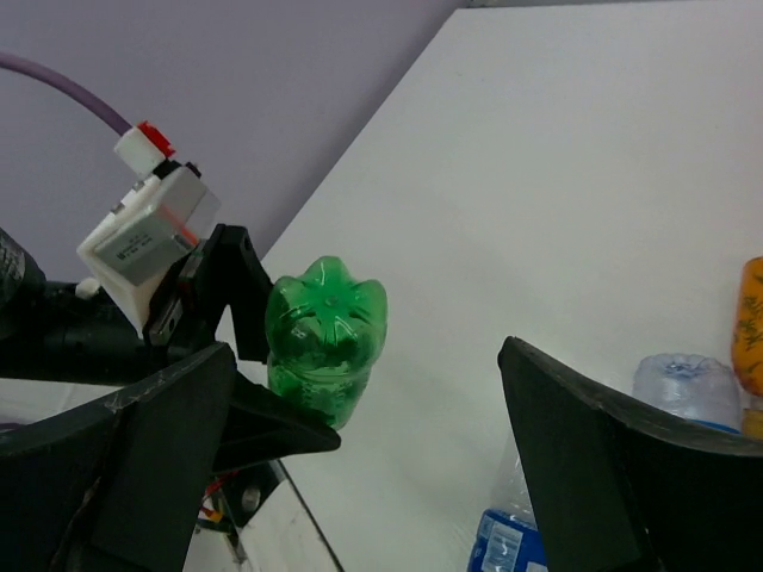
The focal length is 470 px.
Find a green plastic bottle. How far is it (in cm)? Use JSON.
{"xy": [324, 316], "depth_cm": 22.0}
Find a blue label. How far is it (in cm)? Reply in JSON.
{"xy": [507, 545], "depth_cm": 31.9}
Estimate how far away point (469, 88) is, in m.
0.673
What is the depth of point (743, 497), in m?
0.049
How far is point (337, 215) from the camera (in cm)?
72.0
